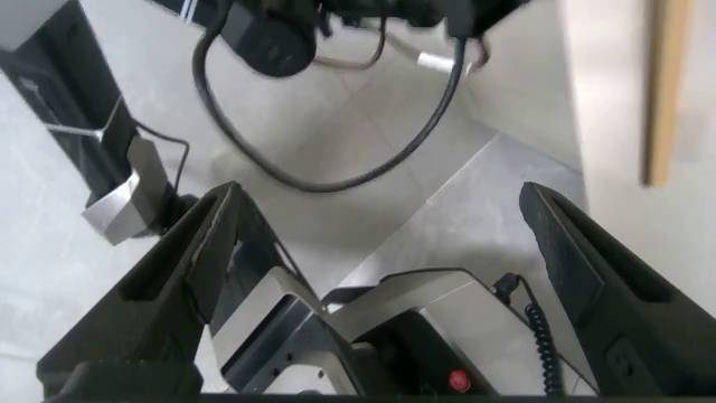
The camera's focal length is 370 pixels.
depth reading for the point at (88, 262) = 0.70 metres
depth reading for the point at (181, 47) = 0.61 metres
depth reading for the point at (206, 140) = 0.69 metres
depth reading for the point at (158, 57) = 0.60 metres
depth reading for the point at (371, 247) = 1.01 metres
